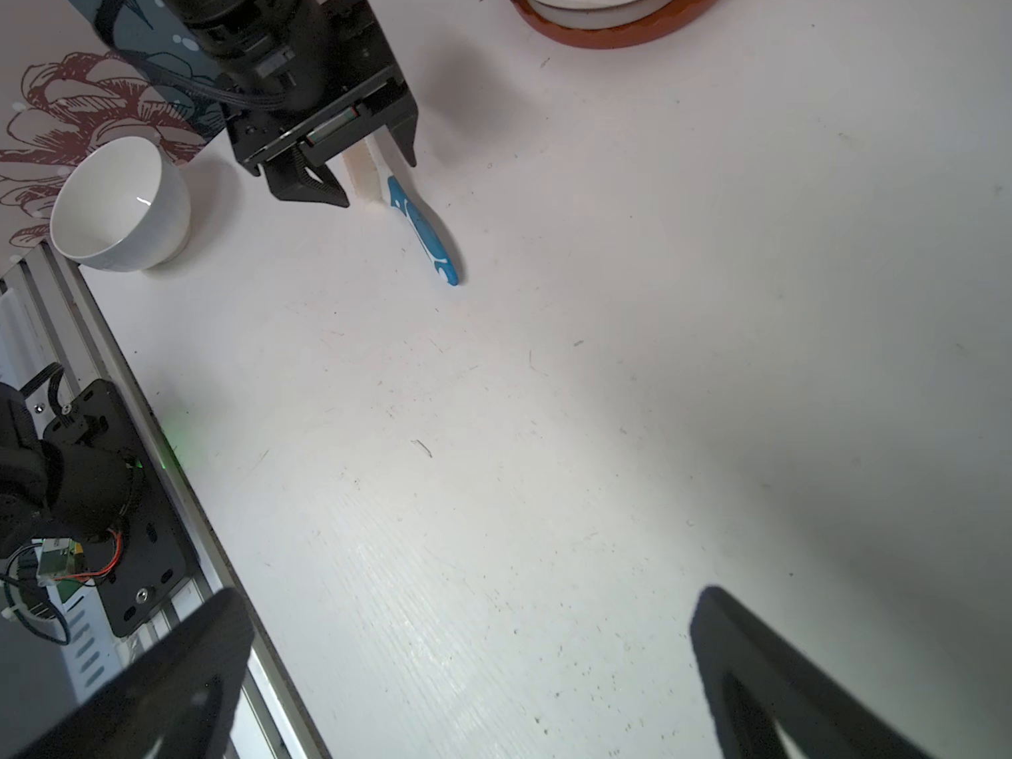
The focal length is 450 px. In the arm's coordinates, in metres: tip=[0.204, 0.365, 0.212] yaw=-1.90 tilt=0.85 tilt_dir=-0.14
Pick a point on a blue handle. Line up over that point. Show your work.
Blue handle: at (427, 234)
Spot straight below the gripper: (540, 564)
Error right in the picture ≈ -0.075 m
Error up in the picture ≈ 0.224 m
Picture right, in the arm's axes = (cos(yaw), sin(yaw)) = (cos(-1.90), sin(-1.90)) = (-0.323, -0.946)
Picture up, in the arm's axes = (-sin(yaw), cos(yaw)) = (0.946, -0.323)
Move = error right · picture right + error up · picture up = -0.075 · (-0.323, -0.946) + 0.224 · (0.946, -0.323) = (0.236, -0.001) m
New position = tip + move = (0.204, 0.365) + (0.236, -0.001) = (0.440, 0.364) m
Distance to move = √(0.236² + (-0.001)²) = 0.236 m
Lined up before moving (within 0.02 m)? 0.236 ≥ 0.02, so no
